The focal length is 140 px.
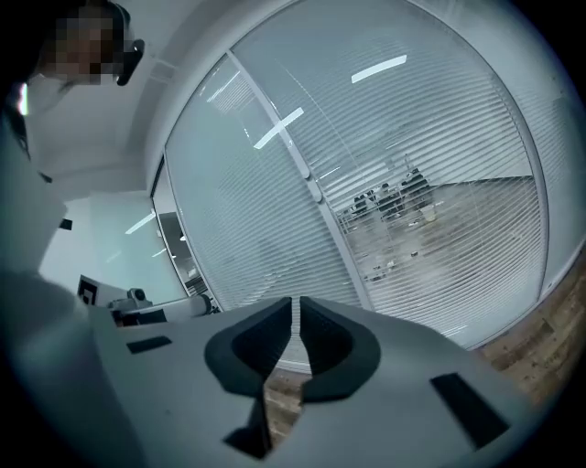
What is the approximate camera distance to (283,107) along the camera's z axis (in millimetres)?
500

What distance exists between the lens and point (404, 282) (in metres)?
0.438

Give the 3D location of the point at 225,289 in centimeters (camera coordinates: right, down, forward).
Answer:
(-55.0, 46.5, 100.7)

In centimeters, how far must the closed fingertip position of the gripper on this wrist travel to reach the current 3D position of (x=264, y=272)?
69.7

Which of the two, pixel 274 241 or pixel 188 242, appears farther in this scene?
pixel 188 242

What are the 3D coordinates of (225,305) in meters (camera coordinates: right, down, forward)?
(-0.614, 0.667, 1.089)

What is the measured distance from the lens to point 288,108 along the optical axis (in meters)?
0.492

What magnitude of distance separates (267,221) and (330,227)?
0.999 ft

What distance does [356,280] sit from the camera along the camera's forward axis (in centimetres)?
52.0

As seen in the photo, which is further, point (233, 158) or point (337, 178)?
point (233, 158)

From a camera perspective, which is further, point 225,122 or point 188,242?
point 188,242

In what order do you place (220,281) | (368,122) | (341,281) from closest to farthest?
(368,122) < (341,281) < (220,281)

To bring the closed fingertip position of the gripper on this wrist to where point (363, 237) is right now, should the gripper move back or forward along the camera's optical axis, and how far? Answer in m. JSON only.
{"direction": "forward", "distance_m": 0.378}

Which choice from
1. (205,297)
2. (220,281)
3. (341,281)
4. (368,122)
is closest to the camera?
(205,297)

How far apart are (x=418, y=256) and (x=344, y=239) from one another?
11.48 inches

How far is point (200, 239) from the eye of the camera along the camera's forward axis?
1.012 m

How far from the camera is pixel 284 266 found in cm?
68.5

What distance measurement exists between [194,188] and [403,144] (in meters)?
1.269

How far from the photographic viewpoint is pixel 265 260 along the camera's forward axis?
0.732 metres

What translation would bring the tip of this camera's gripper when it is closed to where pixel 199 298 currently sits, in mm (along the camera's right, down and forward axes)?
(-100, 22, 23)

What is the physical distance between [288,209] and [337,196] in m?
0.217

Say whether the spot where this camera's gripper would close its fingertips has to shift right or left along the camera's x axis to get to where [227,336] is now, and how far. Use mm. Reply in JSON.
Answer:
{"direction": "left", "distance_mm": 24}

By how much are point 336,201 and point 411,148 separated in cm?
33.9

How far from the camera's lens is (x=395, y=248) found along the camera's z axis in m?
0.439

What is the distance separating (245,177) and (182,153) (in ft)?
2.828

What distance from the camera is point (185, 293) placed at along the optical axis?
1737 millimetres

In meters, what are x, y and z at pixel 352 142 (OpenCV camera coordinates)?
(0.213, -0.330, 0.432)
